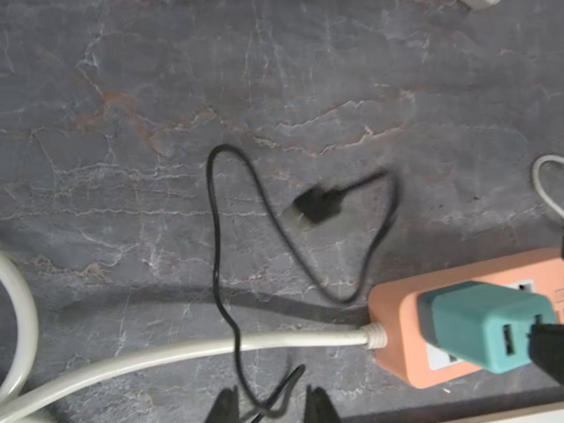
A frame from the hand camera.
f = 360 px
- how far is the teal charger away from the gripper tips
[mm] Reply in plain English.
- Roughly 109 mm.
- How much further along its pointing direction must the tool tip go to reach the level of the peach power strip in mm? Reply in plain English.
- 101 mm more.
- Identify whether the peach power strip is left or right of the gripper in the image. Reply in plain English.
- Pretty sure it's right.
